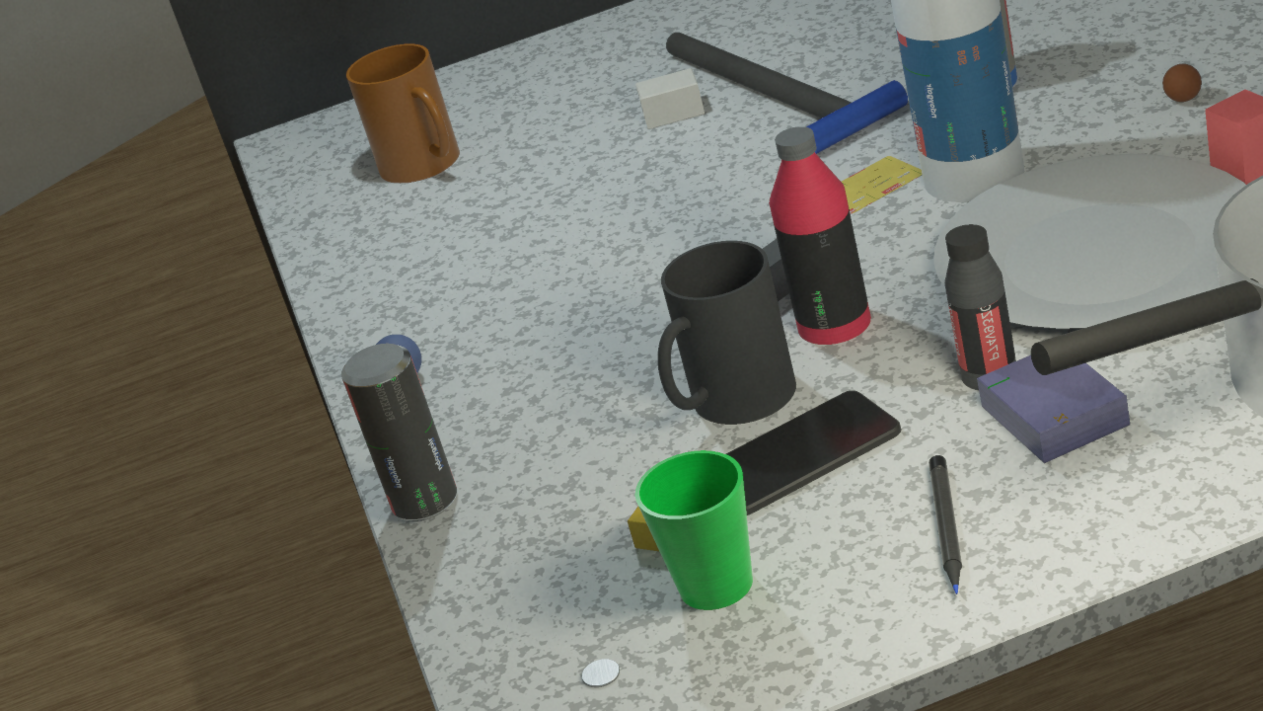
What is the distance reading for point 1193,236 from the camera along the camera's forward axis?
1.64 meters

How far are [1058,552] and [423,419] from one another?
475 mm

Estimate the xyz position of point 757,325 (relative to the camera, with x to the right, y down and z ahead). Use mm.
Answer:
(94, -22, 1534)

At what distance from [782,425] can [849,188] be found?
364 mm

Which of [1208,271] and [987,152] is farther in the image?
[987,152]

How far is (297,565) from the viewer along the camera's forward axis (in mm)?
3085

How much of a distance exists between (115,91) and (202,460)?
4.715 feet

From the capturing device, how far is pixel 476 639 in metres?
1.43

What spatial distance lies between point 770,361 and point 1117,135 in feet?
1.49

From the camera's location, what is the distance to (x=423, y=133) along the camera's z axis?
6.666 feet

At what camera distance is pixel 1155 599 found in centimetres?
133.2

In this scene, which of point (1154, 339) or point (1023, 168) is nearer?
point (1154, 339)

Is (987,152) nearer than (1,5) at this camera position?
Yes

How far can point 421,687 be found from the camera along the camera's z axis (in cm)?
278.1

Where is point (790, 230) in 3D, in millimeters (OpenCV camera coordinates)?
(123, -96, 1584)

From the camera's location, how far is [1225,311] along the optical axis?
1.36 m

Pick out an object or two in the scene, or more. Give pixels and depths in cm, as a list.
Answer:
- coin [600, 672]: 136.8 cm
- can [400, 432]: 151.7 cm

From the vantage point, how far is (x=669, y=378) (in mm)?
1530
